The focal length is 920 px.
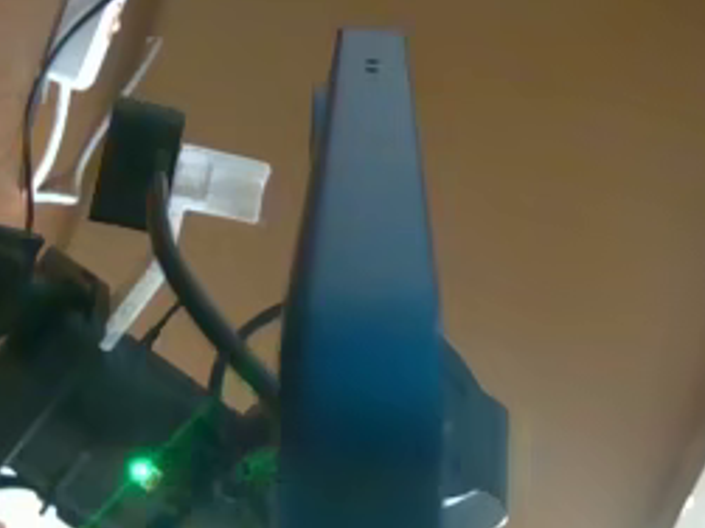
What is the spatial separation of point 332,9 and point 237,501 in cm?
77.4

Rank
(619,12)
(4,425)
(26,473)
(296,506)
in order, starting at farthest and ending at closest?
(619,12), (26,473), (4,425), (296,506)

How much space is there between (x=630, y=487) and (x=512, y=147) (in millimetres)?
433

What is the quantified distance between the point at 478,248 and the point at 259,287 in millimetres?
252

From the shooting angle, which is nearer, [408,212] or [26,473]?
[408,212]

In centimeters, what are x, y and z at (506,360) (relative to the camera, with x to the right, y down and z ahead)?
(17.8, 11.1, 105.5)

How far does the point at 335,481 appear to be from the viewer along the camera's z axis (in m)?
0.064

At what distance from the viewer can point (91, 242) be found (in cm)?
98.9

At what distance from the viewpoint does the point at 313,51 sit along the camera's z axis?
990 millimetres

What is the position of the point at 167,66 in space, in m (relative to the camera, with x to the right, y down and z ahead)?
(-0.202, -0.216, 0.991)

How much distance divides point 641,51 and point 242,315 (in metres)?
0.539

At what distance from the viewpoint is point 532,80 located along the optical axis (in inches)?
39.46

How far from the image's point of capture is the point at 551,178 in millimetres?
1019

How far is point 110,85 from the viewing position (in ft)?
2.845

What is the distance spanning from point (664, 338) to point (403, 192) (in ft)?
3.412

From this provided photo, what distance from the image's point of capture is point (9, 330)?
27.1cm

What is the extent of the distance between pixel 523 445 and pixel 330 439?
104.9cm

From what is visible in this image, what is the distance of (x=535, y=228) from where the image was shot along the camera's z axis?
1.027m

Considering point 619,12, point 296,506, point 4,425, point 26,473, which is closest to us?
point 296,506

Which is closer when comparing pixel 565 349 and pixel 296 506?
pixel 296 506

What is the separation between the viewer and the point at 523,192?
1.020 meters

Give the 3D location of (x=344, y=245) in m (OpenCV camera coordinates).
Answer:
(-0.001, -0.002, 0.078)

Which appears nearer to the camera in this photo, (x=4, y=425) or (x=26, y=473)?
(x=4, y=425)
